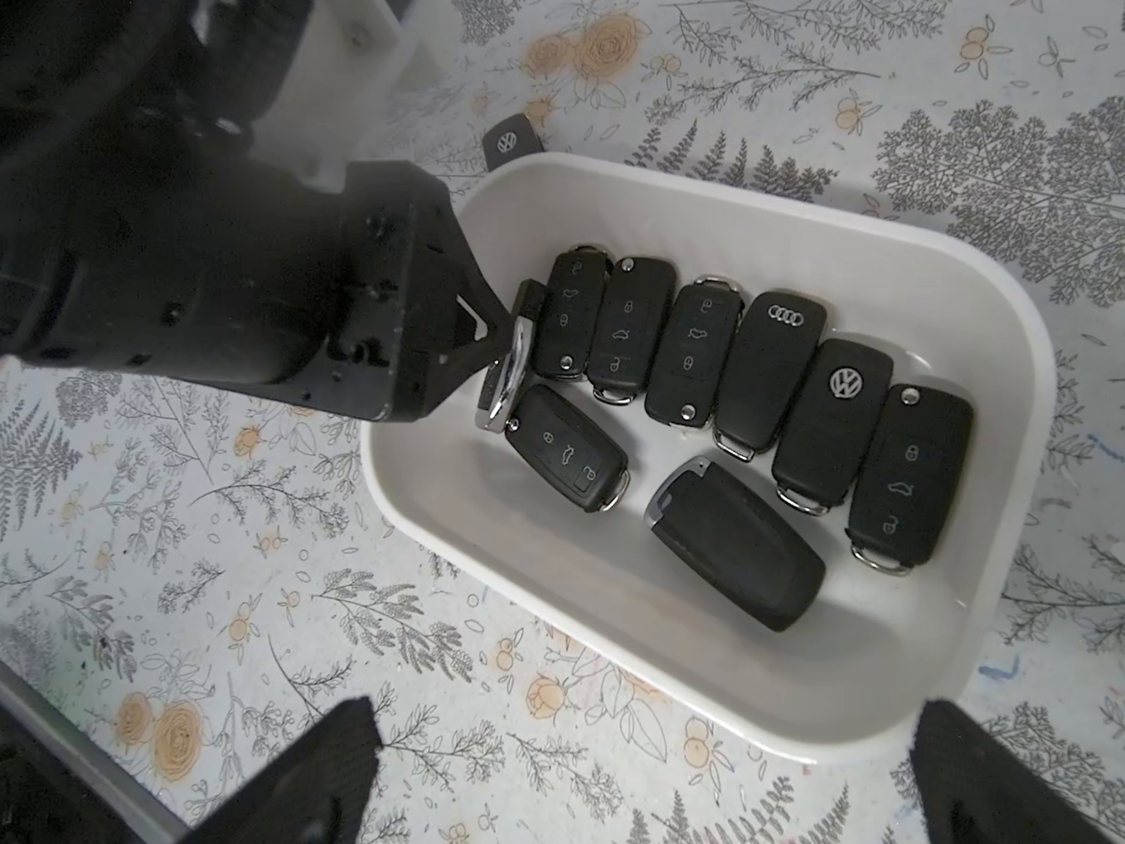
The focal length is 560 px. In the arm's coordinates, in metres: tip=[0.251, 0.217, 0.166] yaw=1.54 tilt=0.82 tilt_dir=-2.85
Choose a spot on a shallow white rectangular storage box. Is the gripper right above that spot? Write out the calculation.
Shallow white rectangular storage box: pixel (846, 262)
Where the gripper would land: (755, 659)
Gap right in the picture ≈ 0.046 m
Gap up in the picture ≈ 0.136 m
Picture right, in the arm's axes = (cos(yaw), sin(yaw)) = (cos(1.54), sin(1.54)) = (0.031, 1.000)
Picture up, in the arm's axes = (-sin(yaw), cos(yaw)) = (-1.000, 0.031)
Move = gap right * picture right + gap up * picture up = 0.046 * (0.031, 1.000) + 0.136 * (-1.000, 0.031) = (-0.135, 0.050) m
New position = tip + move = (0.251, 0.217) + (-0.135, 0.050) = (0.116, 0.267) m
Distance to move = sqrt((-0.135)^2 + 0.050^2) = 0.144 m
Lined up (within 0.02 m)? 0.144 >= 0.02, so no
